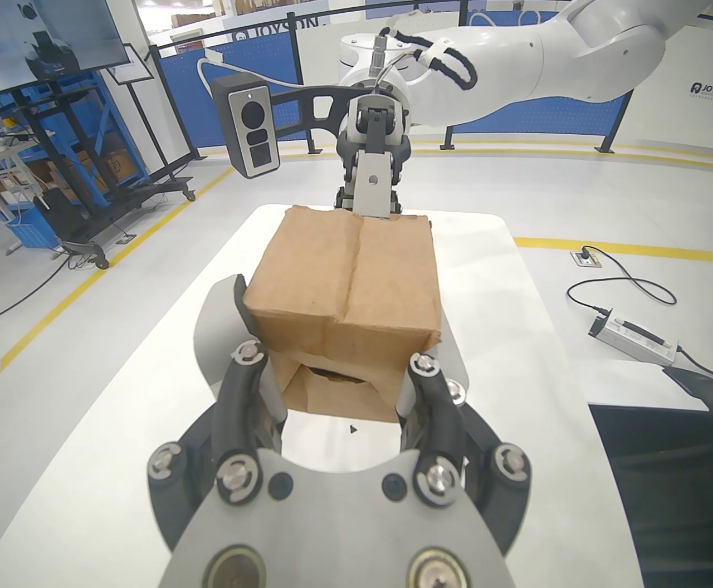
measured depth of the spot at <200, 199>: 2336 mm
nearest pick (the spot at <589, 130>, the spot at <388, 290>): the spot at <388, 290>
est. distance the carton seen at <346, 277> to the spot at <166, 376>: 355 mm
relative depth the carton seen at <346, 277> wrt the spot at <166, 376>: -241 mm
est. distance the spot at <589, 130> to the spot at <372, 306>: 3606 mm
